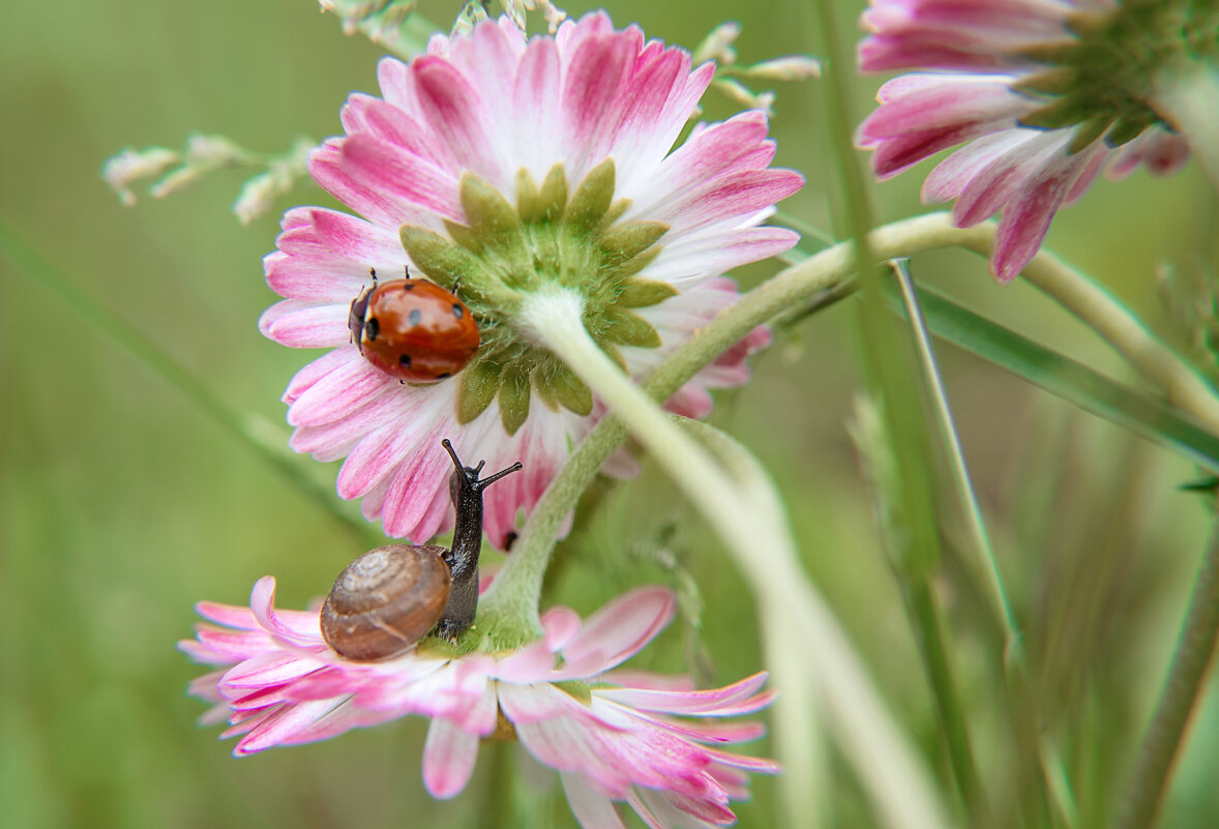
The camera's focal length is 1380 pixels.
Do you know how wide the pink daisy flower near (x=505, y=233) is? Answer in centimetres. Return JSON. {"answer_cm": 3.1}
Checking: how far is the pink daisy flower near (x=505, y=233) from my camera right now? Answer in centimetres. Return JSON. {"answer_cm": 7.6}
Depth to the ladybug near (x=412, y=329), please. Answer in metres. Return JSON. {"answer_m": 0.069}
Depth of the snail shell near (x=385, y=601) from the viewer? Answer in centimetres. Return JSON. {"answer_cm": 6.9}
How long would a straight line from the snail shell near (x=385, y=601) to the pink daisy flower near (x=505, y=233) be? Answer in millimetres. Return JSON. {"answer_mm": 21}
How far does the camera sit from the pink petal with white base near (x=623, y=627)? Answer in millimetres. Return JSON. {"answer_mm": 75}
